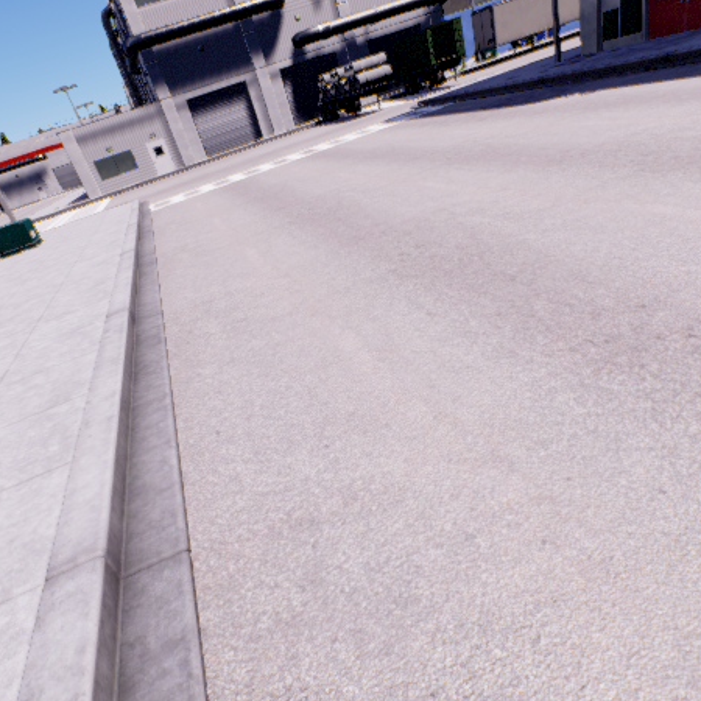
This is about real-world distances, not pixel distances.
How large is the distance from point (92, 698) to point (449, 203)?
25.9 ft

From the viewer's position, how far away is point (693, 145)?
291 inches

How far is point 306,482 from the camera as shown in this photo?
126 inches

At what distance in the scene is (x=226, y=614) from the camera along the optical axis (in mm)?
2459

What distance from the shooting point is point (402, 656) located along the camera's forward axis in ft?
6.82

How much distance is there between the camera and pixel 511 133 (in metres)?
12.4

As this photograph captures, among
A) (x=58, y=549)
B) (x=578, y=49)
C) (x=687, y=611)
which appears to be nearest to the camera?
(x=687, y=611)

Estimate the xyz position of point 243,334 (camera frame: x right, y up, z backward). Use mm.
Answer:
(-1257, 181, -5737)

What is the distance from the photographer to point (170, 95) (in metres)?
38.7

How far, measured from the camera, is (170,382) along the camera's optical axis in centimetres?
504

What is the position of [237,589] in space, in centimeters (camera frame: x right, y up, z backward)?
(-61, -128, -258)

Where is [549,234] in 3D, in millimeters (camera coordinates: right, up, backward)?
(2247, 1313, -5910)

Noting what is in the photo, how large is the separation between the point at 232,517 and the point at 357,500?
0.81 metres

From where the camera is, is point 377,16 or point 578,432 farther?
point 377,16

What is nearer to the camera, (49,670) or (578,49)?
(49,670)

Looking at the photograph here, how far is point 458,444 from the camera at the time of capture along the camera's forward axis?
3.16 m

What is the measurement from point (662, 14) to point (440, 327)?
21.7m

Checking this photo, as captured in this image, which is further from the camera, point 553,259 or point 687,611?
point 553,259

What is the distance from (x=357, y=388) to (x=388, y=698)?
2359 millimetres

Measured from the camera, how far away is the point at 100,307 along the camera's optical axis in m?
7.57

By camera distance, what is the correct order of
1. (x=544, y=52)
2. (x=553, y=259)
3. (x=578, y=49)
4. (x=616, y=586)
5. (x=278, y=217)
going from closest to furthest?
(x=616, y=586)
(x=553, y=259)
(x=278, y=217)
(x=578, y=49)
(x=544, y=52)

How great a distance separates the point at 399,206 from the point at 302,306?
3945 mm

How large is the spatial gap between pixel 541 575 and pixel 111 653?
2.05 metres
